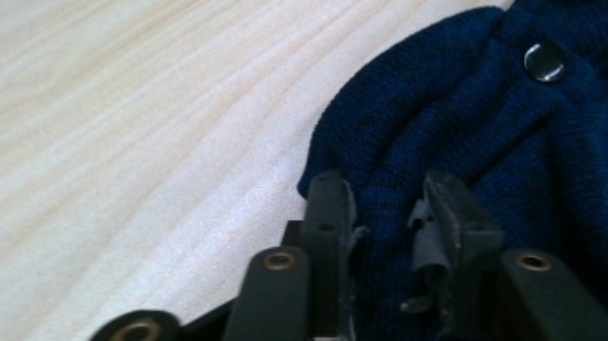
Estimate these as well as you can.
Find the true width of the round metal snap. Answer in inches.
0.4 inches

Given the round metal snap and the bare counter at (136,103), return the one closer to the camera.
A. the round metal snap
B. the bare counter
A

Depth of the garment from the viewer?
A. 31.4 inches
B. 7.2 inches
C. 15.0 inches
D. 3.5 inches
D

